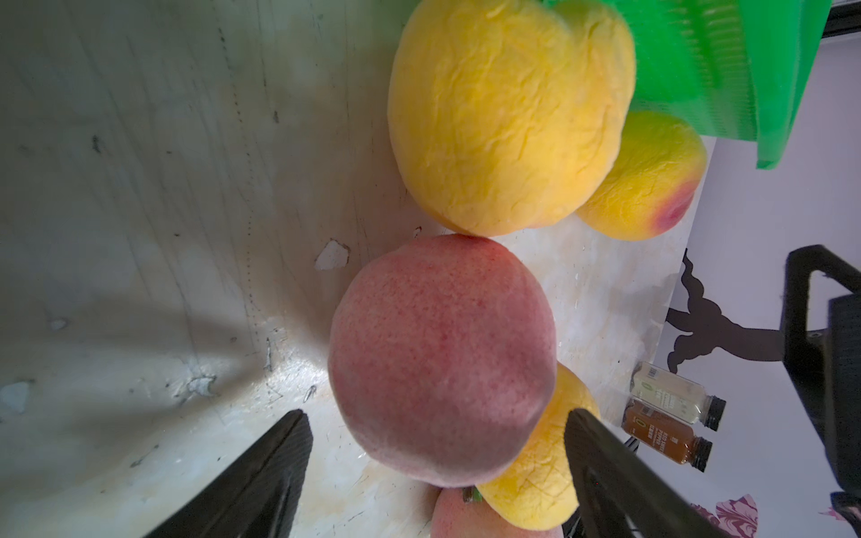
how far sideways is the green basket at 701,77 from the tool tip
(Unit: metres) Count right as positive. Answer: 0.125
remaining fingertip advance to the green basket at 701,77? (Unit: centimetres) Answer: 9.8
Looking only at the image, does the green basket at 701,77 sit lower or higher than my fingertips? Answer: higher
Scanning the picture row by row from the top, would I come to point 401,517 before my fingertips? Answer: no
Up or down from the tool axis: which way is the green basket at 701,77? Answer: up
